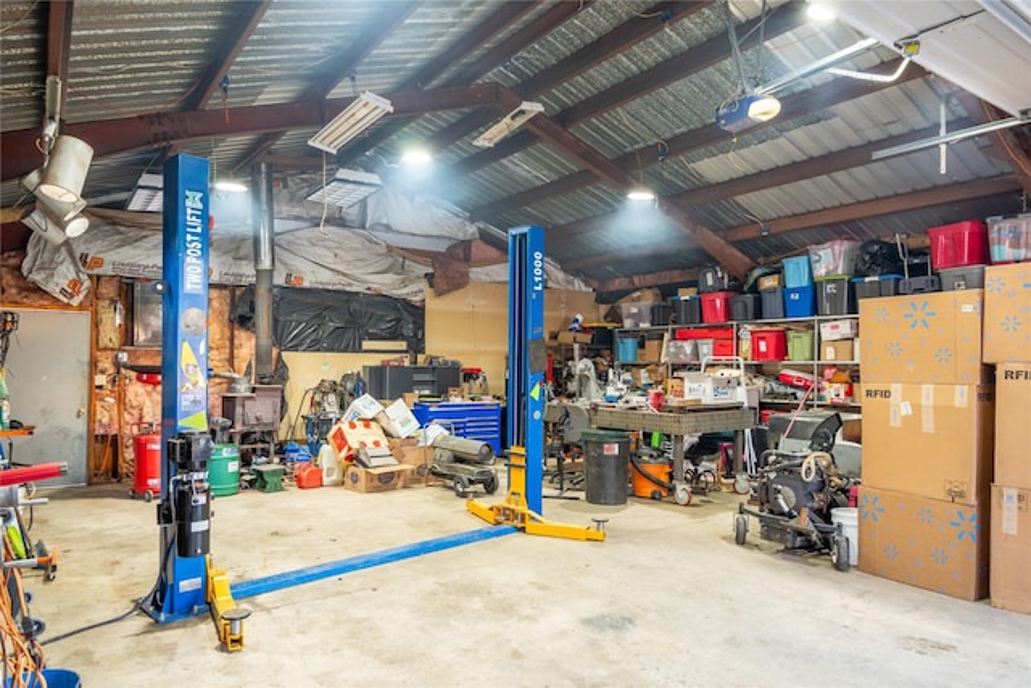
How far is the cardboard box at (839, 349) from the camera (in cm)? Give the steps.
Edges: (819, 350), (854, 350)
Real size ~ 40.5 cm
Size in the image = 854 - 819 = 35 px
Focal length ~ 640 px
Distance = focal length * real size / size in the image = 640 * 40.5 / 35 = 740.6 cm
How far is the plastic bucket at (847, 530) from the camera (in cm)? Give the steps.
Edges: (851, 507), (851, 565)
Real size ~ 38.3 cm
Size in the image = 565 - 507 = 58 px
Distance = focal length * real size / size in the image = 640 * 38.3 / 58 = 422.6 cm
